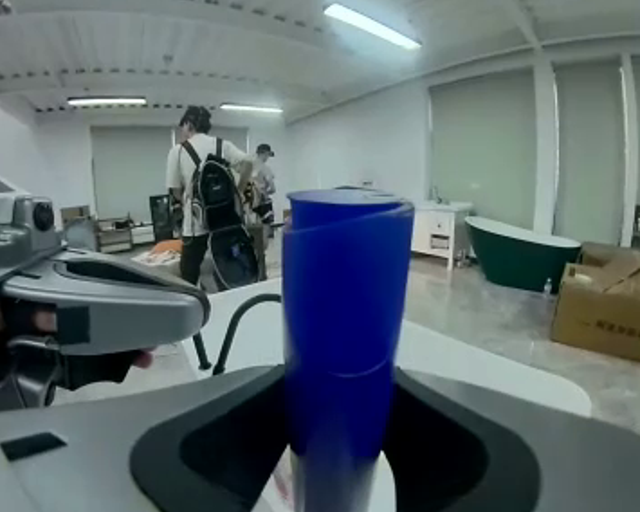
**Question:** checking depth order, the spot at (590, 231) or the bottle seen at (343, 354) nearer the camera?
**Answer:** bottle seen at (343, 354)

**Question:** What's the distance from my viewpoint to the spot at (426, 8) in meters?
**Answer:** 2.04

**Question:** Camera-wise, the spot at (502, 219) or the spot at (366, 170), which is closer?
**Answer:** spot at (502, 219)

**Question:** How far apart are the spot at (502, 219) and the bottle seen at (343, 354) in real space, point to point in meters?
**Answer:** 3.98

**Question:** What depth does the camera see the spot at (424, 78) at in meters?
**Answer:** 3.52

